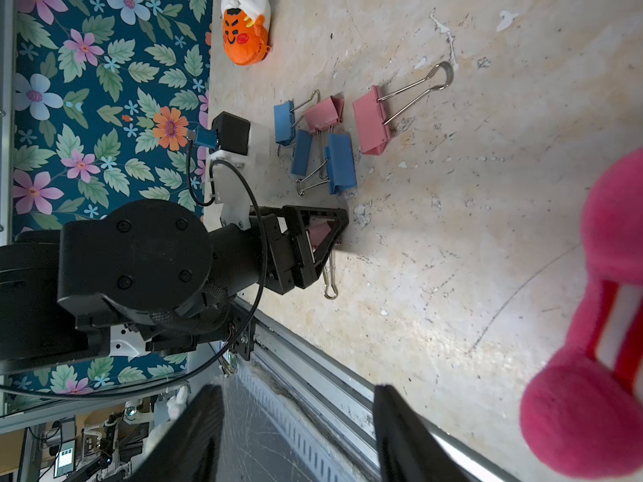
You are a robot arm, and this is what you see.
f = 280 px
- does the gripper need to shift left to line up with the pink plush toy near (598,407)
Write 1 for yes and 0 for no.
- 0
